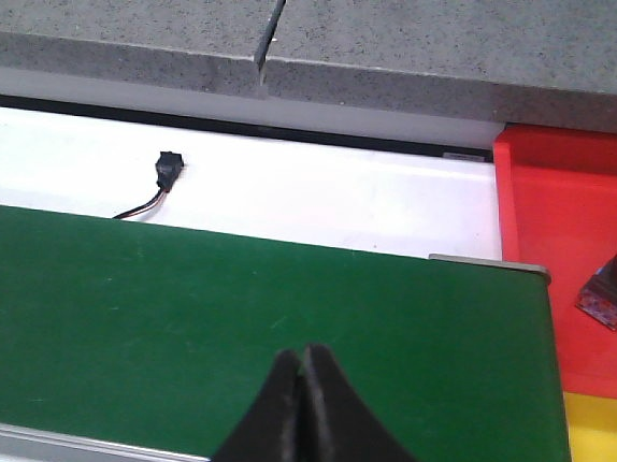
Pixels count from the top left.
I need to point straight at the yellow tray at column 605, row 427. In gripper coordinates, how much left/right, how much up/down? 7.8 inches right / 6.5 inches down
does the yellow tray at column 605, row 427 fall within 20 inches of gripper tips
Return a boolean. true
